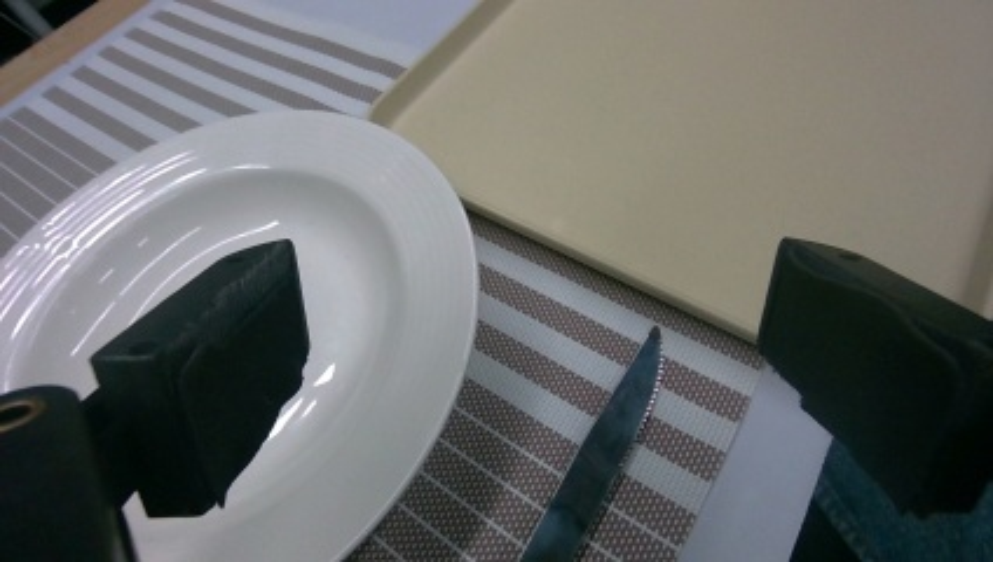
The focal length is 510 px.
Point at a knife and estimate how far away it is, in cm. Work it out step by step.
Position in the image: (610, 446)
Edge pixels: (583, 440), (624, 463)
Apparent span = sqrt((624 - 583)**2 + (463 - 440)**2) = 47 px
Real span ~ 1.5 cm
Depth = focal length * real span / apparent span = 510 * 1.5 / 47 = 16.3 cm
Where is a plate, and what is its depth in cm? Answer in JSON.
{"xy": [235, 235], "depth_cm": 23.3}
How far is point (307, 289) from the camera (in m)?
0.219
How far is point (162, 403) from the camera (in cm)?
6.1
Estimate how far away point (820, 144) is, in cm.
23.1
